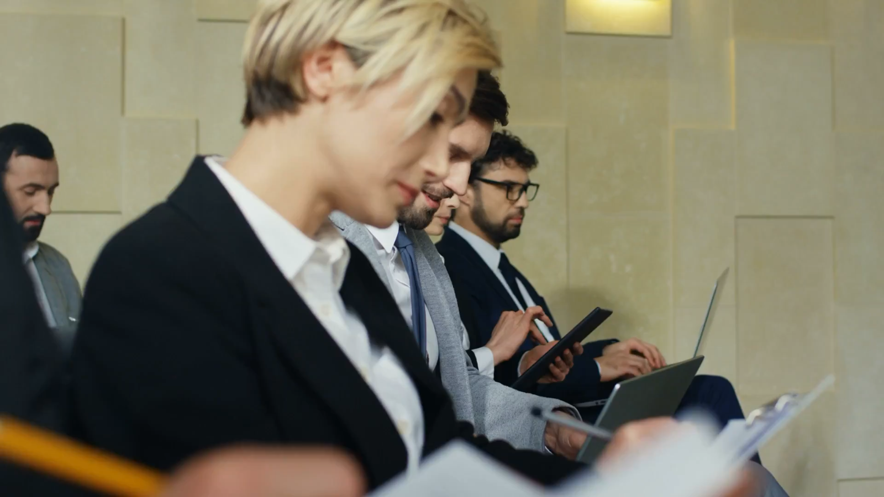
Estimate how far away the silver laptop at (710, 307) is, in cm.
253.5
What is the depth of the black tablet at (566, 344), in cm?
226.6
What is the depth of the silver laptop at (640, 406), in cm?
182.0
